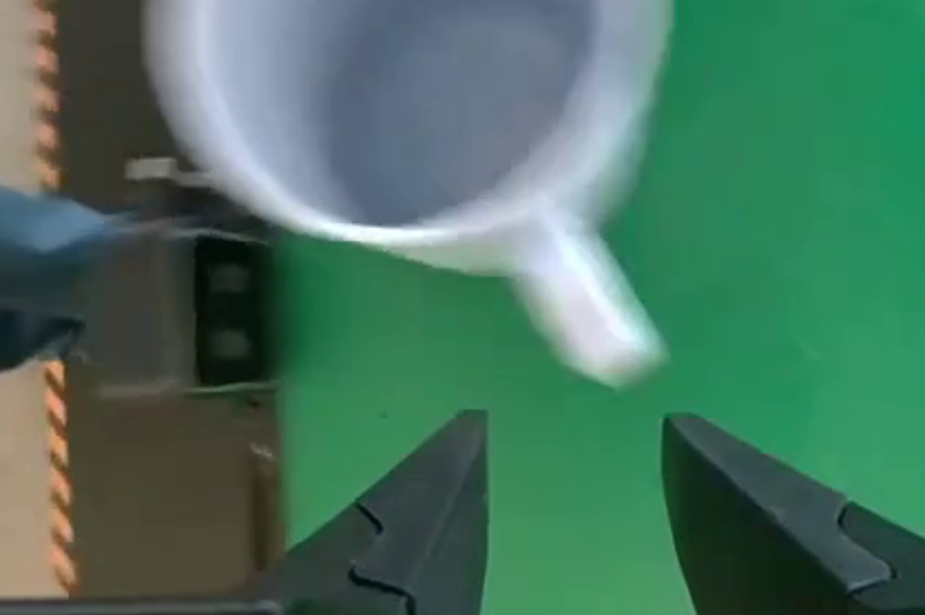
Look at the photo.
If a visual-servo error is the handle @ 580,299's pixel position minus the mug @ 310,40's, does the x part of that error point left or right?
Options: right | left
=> right
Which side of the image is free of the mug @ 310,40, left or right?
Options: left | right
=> right
